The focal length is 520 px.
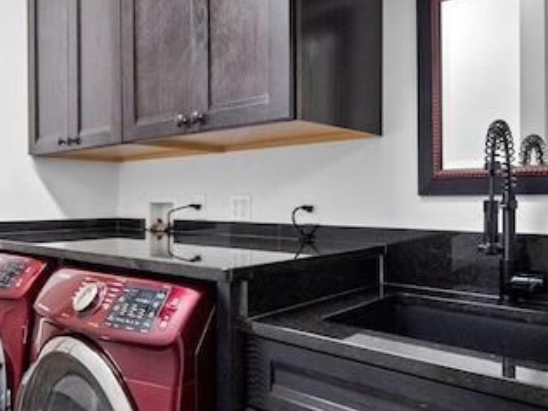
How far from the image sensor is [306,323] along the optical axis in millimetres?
1127

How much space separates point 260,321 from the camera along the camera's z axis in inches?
44.8

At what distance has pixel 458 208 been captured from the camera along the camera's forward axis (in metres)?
1.48

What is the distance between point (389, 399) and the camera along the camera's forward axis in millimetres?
925

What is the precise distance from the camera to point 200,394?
1.15m

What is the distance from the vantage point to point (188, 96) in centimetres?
164

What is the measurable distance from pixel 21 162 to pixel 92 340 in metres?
1.36

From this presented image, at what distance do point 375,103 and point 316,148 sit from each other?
285 mm

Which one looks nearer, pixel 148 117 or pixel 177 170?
pixel 148 117

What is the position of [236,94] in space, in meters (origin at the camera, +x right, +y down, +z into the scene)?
(-0.10, -0.32, 1.49)

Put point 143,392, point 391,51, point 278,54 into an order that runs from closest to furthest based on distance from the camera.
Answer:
1. point 143,392
2. point 278,54
3. point 391,51

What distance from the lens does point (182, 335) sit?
43.9 inches

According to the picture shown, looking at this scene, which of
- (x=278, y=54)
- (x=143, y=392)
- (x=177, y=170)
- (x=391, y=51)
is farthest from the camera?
(x=177, y=170)

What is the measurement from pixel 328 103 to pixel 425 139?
327 millimetres

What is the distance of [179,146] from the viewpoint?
209 cm

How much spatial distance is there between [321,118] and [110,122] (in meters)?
0.91

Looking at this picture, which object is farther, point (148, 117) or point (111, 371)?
point (148, 117)

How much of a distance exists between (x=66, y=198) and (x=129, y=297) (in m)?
1.43

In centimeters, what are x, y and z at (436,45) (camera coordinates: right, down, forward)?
(48, -47, 152)

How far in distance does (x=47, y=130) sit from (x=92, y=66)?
0.41 metres

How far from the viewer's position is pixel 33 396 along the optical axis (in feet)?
4.76

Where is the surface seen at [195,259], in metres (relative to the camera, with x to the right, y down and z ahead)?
(-0.20, 0.14, 1.34)

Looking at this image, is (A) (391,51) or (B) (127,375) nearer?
(B) (127,375)
